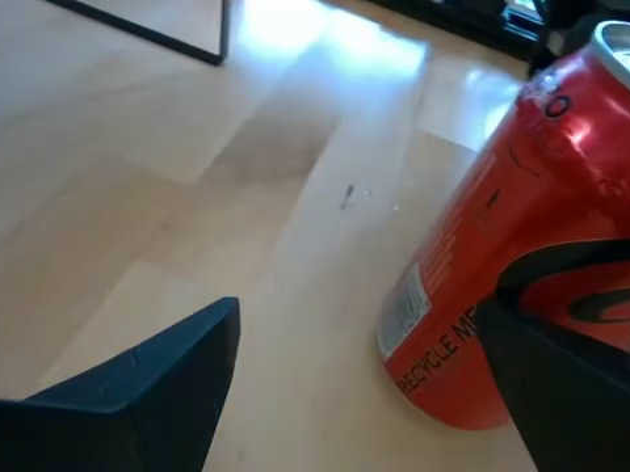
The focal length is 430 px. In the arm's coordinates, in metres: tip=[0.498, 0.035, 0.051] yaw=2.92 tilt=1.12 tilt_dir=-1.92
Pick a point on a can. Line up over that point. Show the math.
Can: pixel (516, 223)
Where the gripper would land: (314, 396)
Error right in the picture ≈ 0.025 m
Error up in the picture ≈ 0.007 m
Picture right, in the arm's axes = (cos(yaw), sin(yaw)) = (cos(2.92), sin(2.92)) = (-0.976, 0.220)
Picture up, in the arm's axes = (-sin(yaw), cos(yaw)) = (-0.220, -0.976)
Move = error right × picture right + error up × picture up = 0.025 × (-0.976, 0.220) + 0.007 × (-0.220, -0.976) = (-0.026, -0.001) m
Goal = tip + move = (0.498, 0.035) + (-0.026, -0.001) = (0.472, 0.034) m
Length of the move = √((-0.026)² + (-0.001)²) = 0.026 m
Lined up before moving (within 0.02 m)? 0.026 ≥ 0.02, so no
